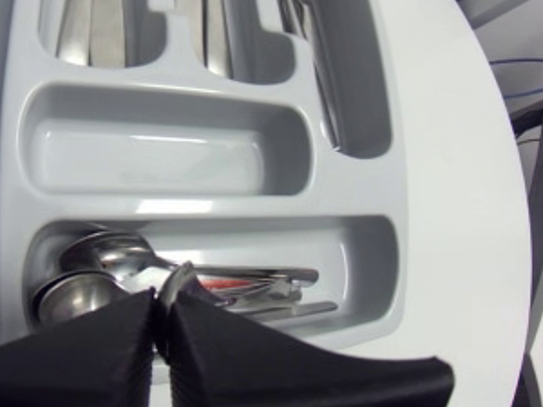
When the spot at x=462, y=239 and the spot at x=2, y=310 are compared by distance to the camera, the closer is the spot at x=2, y=310.
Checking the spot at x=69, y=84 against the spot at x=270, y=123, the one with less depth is the spot at x=69, y=84.
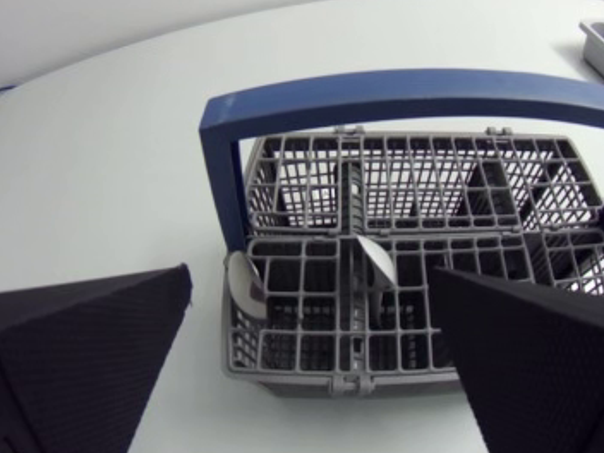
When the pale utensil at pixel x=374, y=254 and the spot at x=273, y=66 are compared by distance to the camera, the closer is the pale utensil at pixel x=374, y=254.
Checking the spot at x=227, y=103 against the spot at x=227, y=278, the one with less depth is the spot at x=227, y=103.
